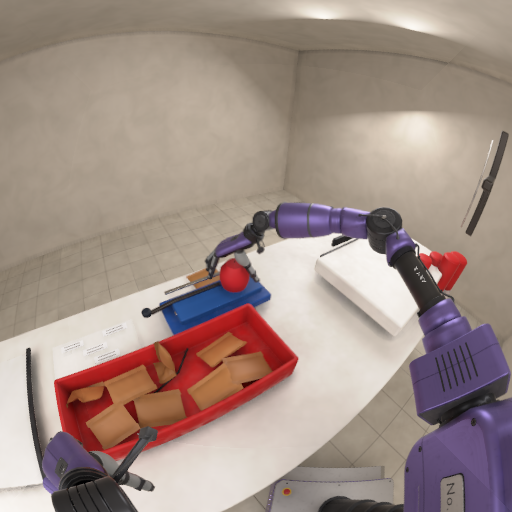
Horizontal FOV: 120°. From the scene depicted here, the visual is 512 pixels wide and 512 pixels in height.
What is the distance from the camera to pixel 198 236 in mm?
3005

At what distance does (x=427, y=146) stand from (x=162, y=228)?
345.5cm

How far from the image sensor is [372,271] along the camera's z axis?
4.170 feet

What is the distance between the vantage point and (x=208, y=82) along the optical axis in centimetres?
260.4

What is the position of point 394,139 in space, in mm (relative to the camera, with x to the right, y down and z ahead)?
(1679, -1412, 2403)

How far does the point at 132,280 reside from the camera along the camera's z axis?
7.499 ft

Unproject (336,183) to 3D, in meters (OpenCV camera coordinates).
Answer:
(1.201, -1.081, 3.407)

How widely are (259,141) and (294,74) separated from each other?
132.5 centimetres

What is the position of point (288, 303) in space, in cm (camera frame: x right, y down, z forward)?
(16.7, 24.4, 123.2)

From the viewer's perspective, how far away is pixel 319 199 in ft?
12.464

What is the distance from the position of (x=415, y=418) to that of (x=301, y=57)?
4.713m

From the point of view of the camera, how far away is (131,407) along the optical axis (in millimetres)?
706

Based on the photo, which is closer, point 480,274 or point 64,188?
point 480,274

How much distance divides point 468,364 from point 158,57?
347.4 cm

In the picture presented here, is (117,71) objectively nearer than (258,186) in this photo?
Yes

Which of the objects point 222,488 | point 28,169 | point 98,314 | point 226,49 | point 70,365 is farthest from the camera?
point 226,49

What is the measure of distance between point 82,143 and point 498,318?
5278 mm

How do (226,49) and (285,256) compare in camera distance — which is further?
(226,49)

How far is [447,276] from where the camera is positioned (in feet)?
4.176

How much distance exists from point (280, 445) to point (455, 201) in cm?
280.8

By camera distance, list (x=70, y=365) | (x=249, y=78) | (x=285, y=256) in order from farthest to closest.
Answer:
(x=249, y=78) → (x=285, y=256) → (x=70, y=365)

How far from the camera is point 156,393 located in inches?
28.70

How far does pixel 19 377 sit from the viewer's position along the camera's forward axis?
2.054 ft
